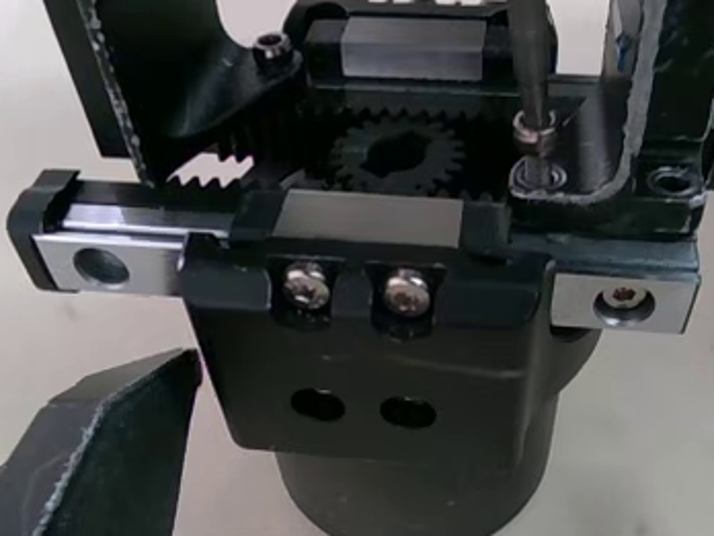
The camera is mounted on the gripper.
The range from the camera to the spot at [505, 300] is 3in.
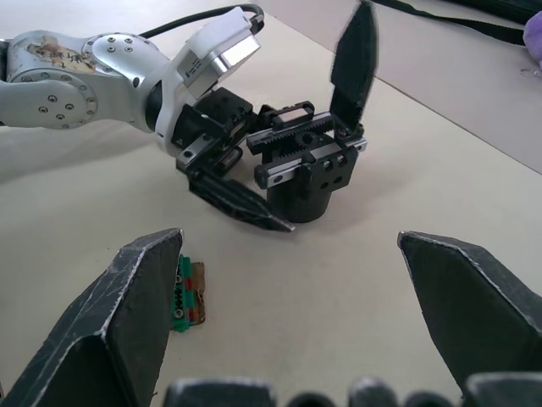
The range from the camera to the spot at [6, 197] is 9in.
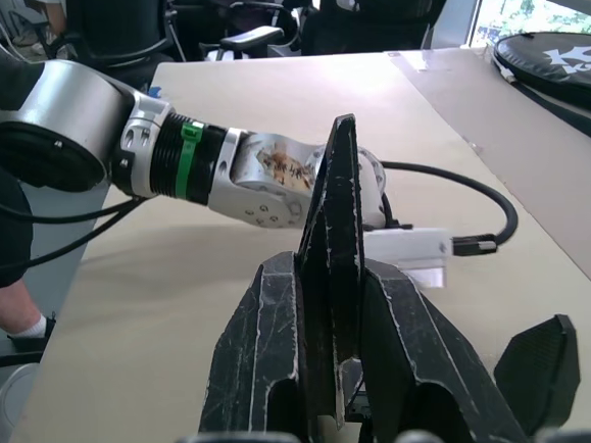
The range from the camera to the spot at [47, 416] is 9in.
